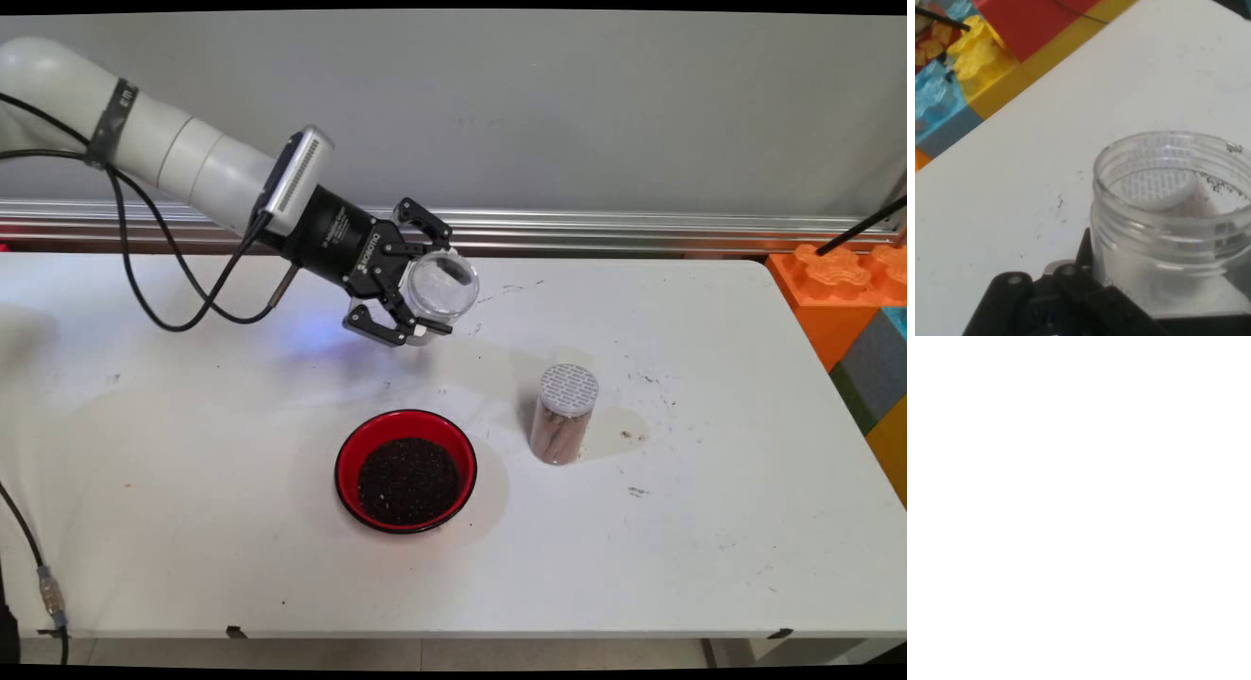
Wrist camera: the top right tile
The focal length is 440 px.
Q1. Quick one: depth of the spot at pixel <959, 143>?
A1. About 69.8 cm.

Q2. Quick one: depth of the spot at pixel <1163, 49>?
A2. About 59.7 cm.

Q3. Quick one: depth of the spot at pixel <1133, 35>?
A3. About 64.3 cm.

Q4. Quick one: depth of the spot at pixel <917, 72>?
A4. About 103.6 cm.

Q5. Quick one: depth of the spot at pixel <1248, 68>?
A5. About 50.8 cm.

